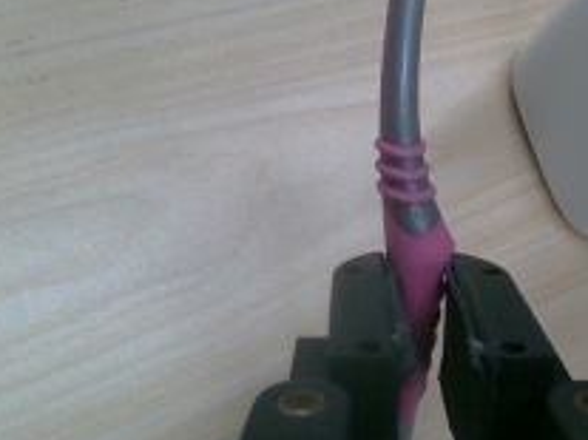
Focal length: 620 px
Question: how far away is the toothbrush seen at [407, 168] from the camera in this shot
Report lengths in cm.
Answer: 9.2

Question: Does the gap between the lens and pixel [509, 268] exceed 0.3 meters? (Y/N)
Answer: N.

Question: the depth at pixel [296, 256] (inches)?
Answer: 6.4

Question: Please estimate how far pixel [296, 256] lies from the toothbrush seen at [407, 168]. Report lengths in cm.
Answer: 7.5

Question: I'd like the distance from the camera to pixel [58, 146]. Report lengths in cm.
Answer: 16.1

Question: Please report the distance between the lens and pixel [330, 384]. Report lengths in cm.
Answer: 7.4

